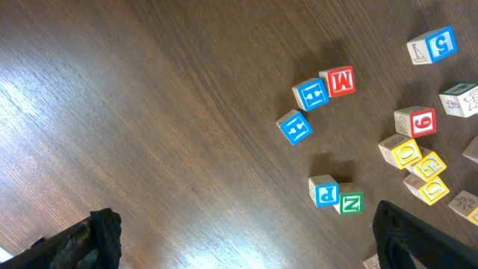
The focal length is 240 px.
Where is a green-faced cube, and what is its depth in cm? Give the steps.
Pixel: (349, 206)
Edge pixels: (348, 183), (348, 214)
Span in pixels = 214 − 183 = 31 px
Actual span ≈ 4.0 cm
Depth = focal length × actual span / span in pixels = 240 × 4.0 / 31 = 31.0 cm
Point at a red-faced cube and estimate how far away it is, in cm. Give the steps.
Pixel: (415, 120)
Edge pixels: (413, 107), (417, 137)
Span in pixels = √((417 − 413)² + (137 − 107)²) = 30 px
Actual span ≈ 3.7 cm
Depth = focal length × actual span / span in pixels = 240 × 3.7 / 30 = 29.6 cm
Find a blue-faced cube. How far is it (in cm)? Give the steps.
Pixel: (294, 126)
Edge pixels: (285, 114), (303, 139)
Span in pixels = √((303 − 285)² + (139 − 114)²) = 31 px
Actual span ≈ 3.7 cm
Depth = focal length × actual span / span in pixels = 240 × 3.7 / 31 = 28.6 cm
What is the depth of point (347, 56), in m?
0.300
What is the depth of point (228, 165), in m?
0.333
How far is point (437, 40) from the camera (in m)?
0.267
